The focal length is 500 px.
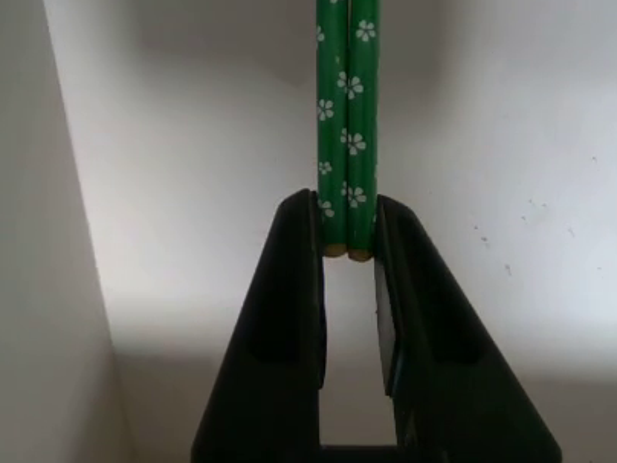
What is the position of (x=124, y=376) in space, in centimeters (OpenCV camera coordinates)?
(-7.6, 6.0, 20.8)

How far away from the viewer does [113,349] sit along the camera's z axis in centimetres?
20.1

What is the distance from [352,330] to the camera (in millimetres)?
189

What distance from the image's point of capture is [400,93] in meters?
0.16

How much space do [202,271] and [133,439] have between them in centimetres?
9.2

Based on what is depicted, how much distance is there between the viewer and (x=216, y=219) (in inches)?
6.99

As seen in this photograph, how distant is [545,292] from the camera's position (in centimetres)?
18.6

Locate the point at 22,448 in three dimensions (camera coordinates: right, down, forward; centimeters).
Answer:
(-8.4, 6.3, 14.7)

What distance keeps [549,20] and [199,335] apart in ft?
0.54

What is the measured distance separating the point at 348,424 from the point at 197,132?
13.2cm

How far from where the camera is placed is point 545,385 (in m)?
0.20

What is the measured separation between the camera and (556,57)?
0.15 meters

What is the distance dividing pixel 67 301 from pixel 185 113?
0.240ft

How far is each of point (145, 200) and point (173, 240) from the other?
0.68 inches

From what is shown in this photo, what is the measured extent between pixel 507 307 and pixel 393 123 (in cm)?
8.4

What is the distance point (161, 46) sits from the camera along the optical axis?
15.2cm

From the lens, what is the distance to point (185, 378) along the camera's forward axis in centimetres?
20.9

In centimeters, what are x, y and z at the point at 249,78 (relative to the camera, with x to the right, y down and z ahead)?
(-1.8, -4.8, 15.6)
